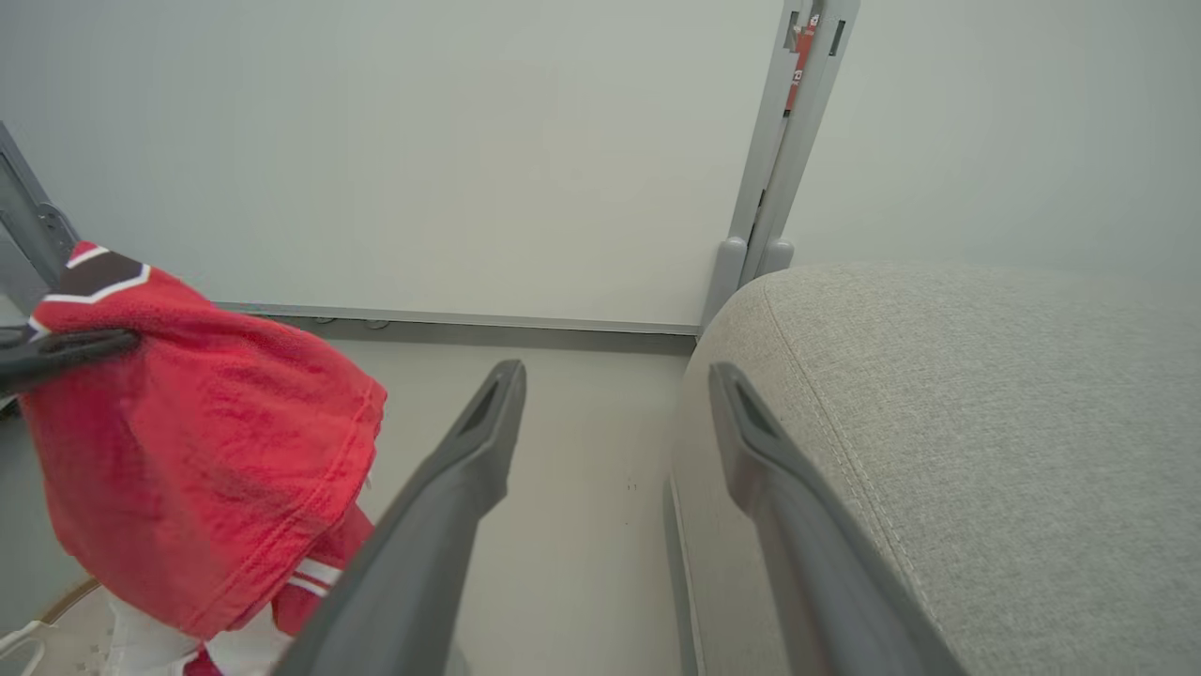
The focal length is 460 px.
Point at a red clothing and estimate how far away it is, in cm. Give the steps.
Location: (206, 435)
Endpoints: (125, 600), (246, 316)
Apparent size = √((246 - 125)² + (600 - 316)²) = 309 px
Actual size ≈ 14.8 cm
Depth = focal length · actual size / apparent size = 460 · 14.8 / 309 = 22.0 cm
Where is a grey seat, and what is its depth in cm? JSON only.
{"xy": [981, 392], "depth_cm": 24.9}
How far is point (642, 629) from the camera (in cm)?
46.6
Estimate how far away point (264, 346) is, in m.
0.224
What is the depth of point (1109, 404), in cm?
23.5
